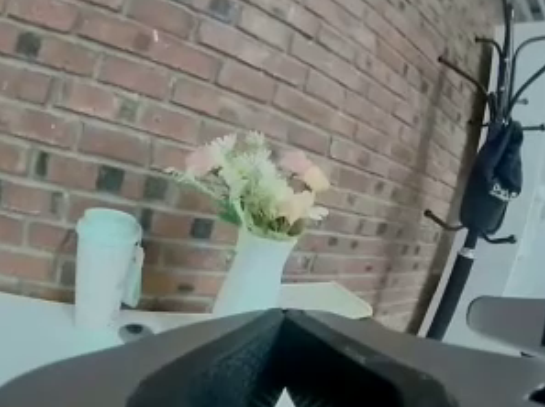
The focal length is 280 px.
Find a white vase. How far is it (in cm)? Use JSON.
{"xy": [257, 268], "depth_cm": 33.9}
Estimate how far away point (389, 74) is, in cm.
70.5
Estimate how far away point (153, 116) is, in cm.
43.8
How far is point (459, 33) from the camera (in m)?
0.88
